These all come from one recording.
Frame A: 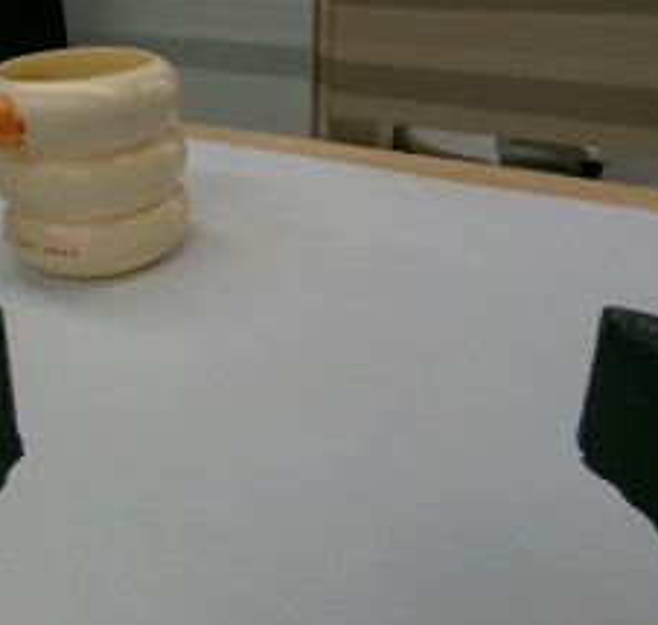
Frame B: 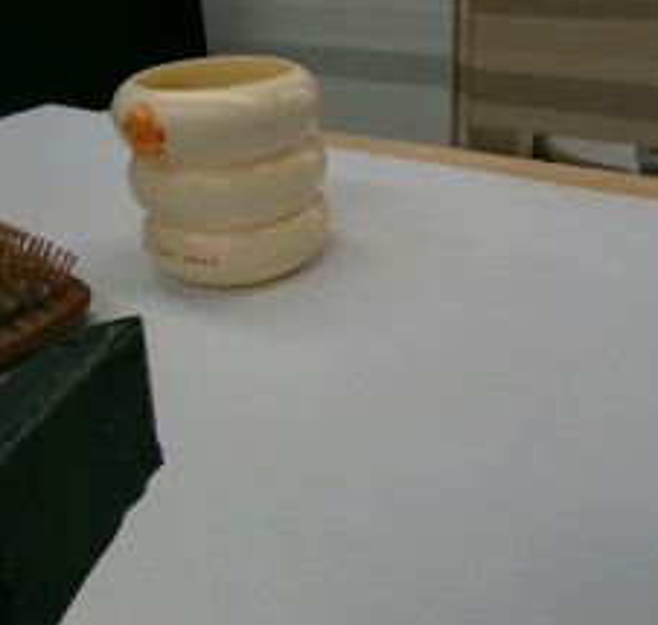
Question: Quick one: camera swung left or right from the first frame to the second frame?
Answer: Left.

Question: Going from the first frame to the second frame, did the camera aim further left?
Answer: Yes.

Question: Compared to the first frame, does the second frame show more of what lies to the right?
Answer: No.

